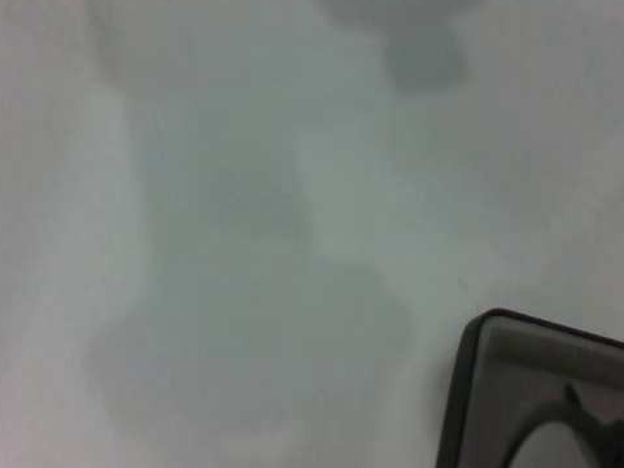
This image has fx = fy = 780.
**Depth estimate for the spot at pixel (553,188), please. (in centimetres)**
28.2

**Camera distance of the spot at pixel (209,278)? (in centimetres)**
25.0

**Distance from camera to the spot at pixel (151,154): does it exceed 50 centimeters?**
Nope

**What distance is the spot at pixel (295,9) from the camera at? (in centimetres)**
28.1

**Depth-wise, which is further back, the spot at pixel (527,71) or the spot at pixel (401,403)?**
spot at pixel (527,71)

